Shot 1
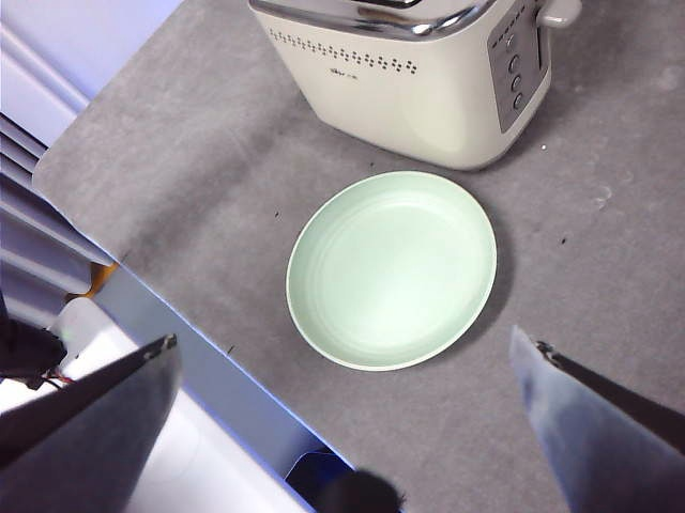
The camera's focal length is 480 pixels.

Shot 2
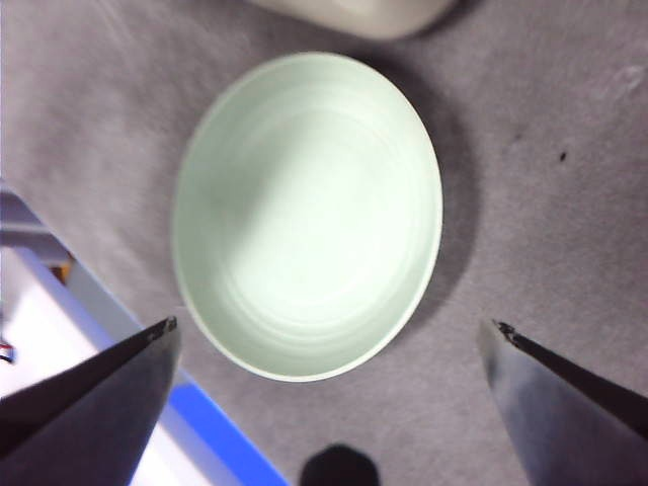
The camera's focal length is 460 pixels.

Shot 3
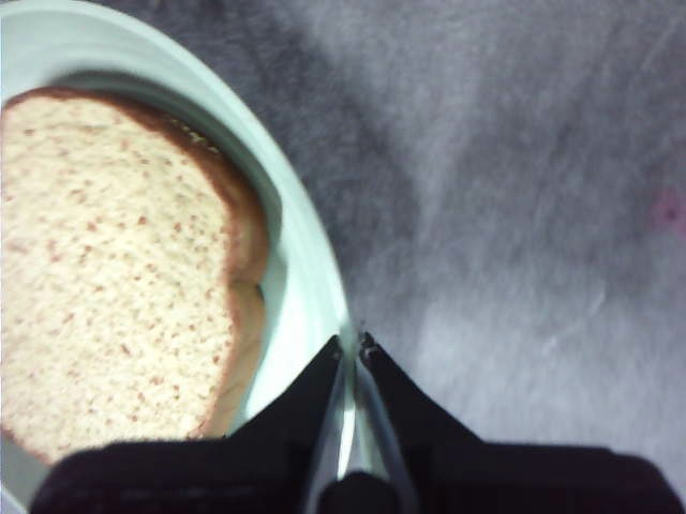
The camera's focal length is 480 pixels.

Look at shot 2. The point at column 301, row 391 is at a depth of 299 mm.
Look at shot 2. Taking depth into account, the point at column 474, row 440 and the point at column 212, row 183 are 234 mm apart.
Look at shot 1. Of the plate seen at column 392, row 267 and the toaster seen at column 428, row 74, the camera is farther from the plate.
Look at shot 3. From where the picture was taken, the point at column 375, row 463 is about 94 mm away.
